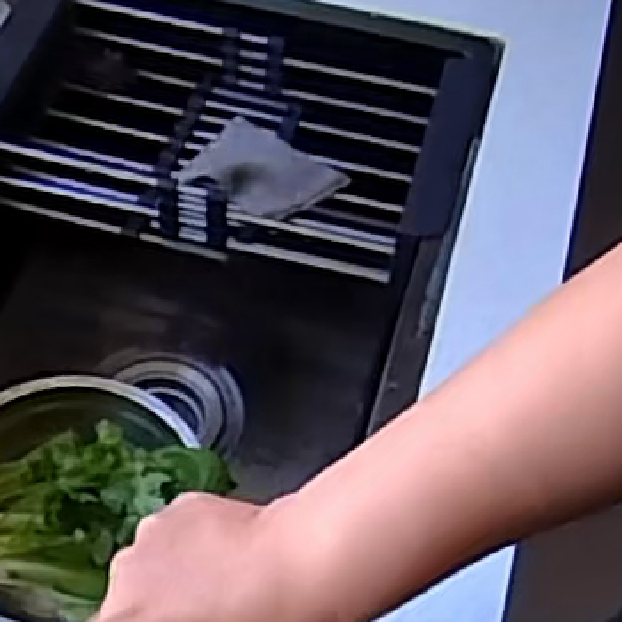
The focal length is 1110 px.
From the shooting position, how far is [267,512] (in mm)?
445

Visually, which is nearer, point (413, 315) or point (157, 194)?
point (413, 315)

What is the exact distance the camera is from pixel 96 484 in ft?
2.496

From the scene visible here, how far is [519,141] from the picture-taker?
827 millimetres

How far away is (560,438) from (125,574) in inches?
6.88

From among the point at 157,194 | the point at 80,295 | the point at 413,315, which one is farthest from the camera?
the point at 80,295

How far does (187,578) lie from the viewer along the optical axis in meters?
0.428

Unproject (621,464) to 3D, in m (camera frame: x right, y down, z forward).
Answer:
(0.113, 0.057, 0.413)

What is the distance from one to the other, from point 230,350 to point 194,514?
650 mm

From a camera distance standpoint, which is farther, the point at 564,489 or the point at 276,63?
the point at 276,63

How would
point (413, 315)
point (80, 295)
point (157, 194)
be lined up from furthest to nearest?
point (80, 295) → point (157, 194) → point (413, 315)

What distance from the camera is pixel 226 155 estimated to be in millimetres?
894

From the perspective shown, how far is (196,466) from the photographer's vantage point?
792 mm

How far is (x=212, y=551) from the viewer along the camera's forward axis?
0.431 metres

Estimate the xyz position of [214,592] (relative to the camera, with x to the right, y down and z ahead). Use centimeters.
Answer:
(-3.8, 10.9, 42.6)

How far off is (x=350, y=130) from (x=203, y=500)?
0.536 m

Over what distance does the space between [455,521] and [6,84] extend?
1.936 ft

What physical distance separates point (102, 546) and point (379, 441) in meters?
0.397

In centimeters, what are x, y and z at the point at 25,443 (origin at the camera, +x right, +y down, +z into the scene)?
(-21.9, 10.2, 84.0)

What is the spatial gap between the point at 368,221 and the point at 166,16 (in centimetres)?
23.8

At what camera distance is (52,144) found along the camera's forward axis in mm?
892

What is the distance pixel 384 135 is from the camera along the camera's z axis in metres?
0.937

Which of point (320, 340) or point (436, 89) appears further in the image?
point (320, 340)
